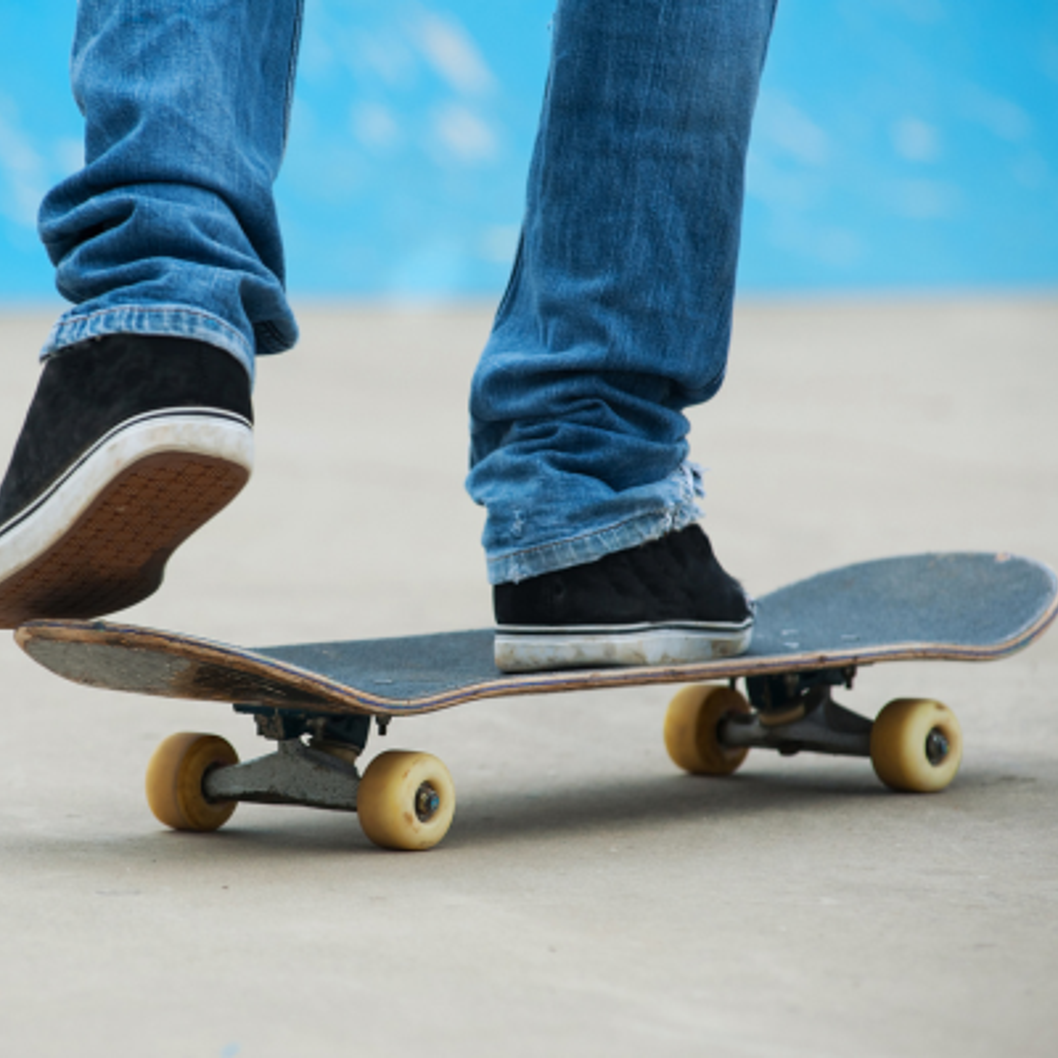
Measured from the camera, the surface at column 104, row 244 is 5.2 feet away.
The direct distance between the skateboard truck at pixel column 297, row 763 and the jeans cuff at pixel column 593, row 543 works out to 0.8 feet.
The direct distance between the black sneaker at pixel column 109, row 477 and the skateboard at pixel column 461, row 673 works out to 1.2 feet.
The distance between the lens and the skateboard deck at pixel column 469, row 657 is 6.2 feet.
In camera coordinates, the skateboard at pixel column 461, row 673 has a depth of 5.9 feet.
